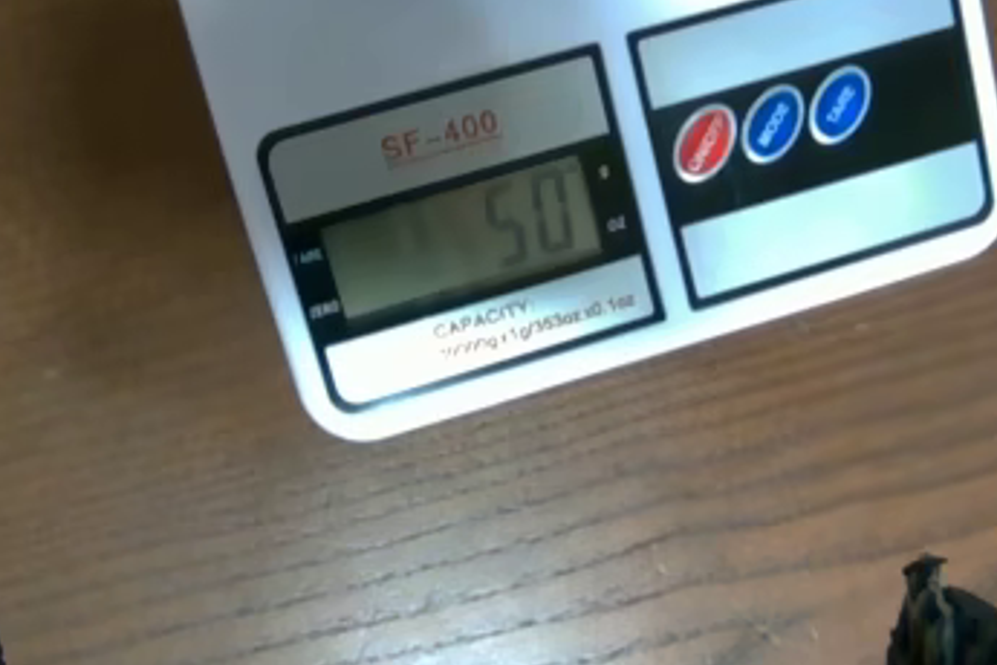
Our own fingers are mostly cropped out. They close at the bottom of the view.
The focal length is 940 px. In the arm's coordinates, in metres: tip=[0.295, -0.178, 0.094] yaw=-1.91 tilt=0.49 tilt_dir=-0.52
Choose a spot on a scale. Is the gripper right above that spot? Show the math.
Scale: pixel (596, 76)
Spot straight below the gripper: (394, 481)
Error right in the image: about 0.037 m
Error up in the image: about 0.080 m
Image right, in the arm's axes = (cos(yaw), sin(yaw)) = (cos(-1.91), sin(-1.91)) = (-0.333, -0.943)
Image up, in the arm's axes = (-sin(yaw), cos(yaw)) = (0.943, -0.333)
Move = error right * image right + error up * image up = 0.037 * (-0.333, -0.943) + 0.080 * (0.943, -0.333) = (0.063, -0.062) m
New position = tip + move = (0.295, -0.178) + (0.063, -0.062) = (0.358, -0.240) m
Length of the move = sqrt(0.063^2 + (-0.062)^2) = 0.088 m
Lined up (within 0.02 m)? 0.088 >= 0.02, so no
